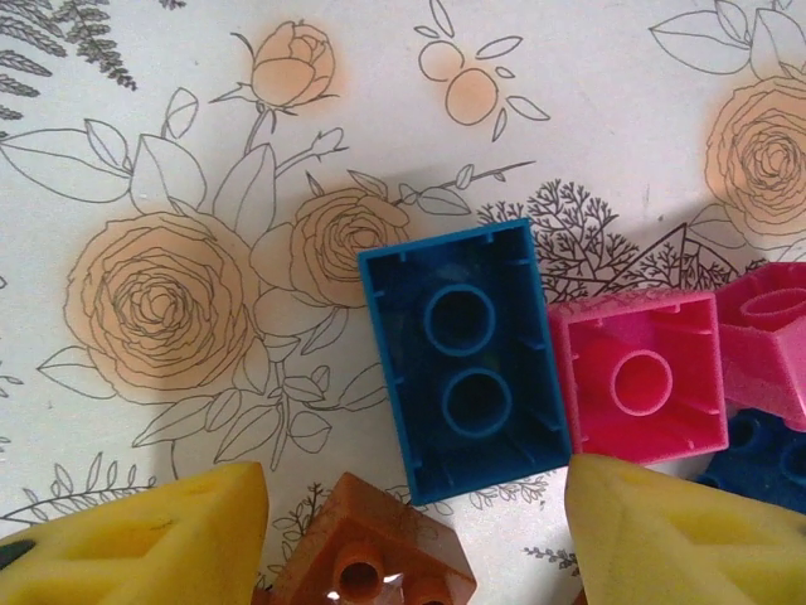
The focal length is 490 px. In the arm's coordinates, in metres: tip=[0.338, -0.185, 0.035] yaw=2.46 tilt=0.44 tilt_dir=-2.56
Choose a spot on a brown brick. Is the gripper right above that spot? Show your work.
Brown brick: pixel (370, 567)
Going straight down, the gripper lands at: (416, 482)
Gap right in the picture ≈ -0.009 m
Gap up in the picture ≈ -0.015 m
Picture right, in the arm's axes = (cos(yaw), sin(yaw)) = (cos(2.46), sin(2.46)) = (-0.777, 0.630)
Picture up, in the arm's axes = (-sin(yaw), cos(yaw)) = (-0.630, -0.777)
Move = gap right · picture right + gap up · picture up = -0.009 · (-0.777, 0.630) + (-0.015) · (-0.630, -0.777) = (0.016, 0.006) m
Target = tip + move = (0.338, -0.185) + (0.016, 0.006) = (0.354, -0.179) m
Length of the move = √(0.016² + 0.006²) = 0.017 m
Lined up (within 0.02 m)? 0.017 < 0.02, so yes
